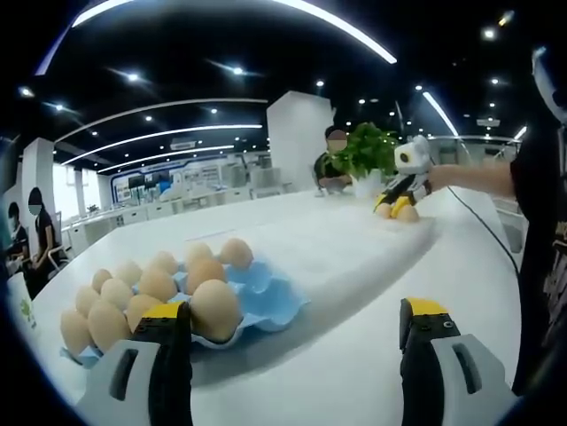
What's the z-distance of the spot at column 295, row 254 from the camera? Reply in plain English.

Somewhere near 0.217 metres.

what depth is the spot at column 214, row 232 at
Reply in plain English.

I'd estimate 0.471 metres.

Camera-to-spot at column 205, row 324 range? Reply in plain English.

0.098 metres or so.

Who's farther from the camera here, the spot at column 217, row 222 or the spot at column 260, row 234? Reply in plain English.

Farther: the spot at column 217, row 222

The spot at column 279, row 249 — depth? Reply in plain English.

The spot at column 279, row 249 sits about 0.232 metres away.

